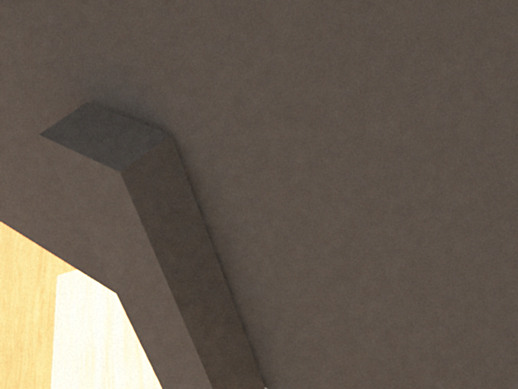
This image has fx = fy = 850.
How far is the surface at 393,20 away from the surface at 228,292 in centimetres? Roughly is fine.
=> That's roughly 19 cm.
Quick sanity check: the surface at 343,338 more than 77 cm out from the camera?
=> No.
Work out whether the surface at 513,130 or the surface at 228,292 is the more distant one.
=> Looks like the surface at 228,292.
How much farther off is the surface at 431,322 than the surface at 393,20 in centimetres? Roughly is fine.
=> 7 cm behind.
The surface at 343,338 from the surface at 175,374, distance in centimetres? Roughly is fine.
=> Somewhere around 12 cm.
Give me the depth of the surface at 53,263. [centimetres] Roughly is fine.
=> It's about 181 cm away.
